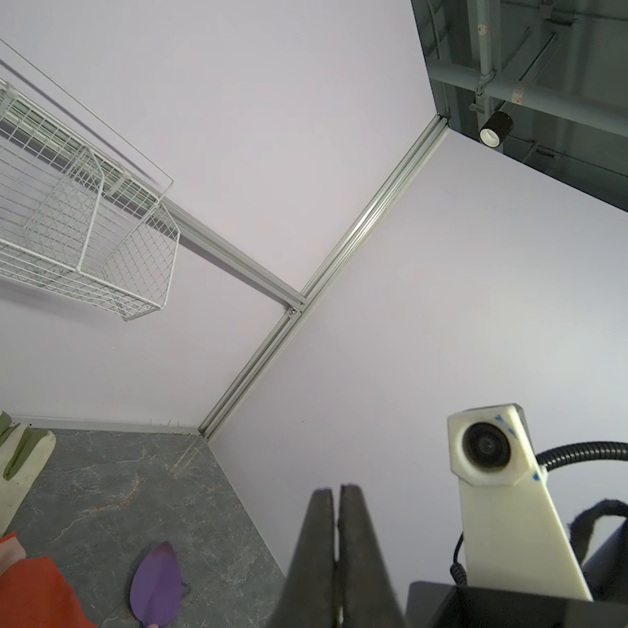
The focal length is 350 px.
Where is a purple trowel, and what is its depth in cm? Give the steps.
Location: (157, 585)
Opposite edges: (131, 584), (181, 584)
Span in the image = 181 − 131 = 50 px
True span ≈ 6.6 cm
Depth = focal length × true span / span in the image = 350 × 6.6 / 50 = 46.2 cm
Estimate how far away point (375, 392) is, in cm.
77.1
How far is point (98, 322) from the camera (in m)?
0.583
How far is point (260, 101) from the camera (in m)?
0.551
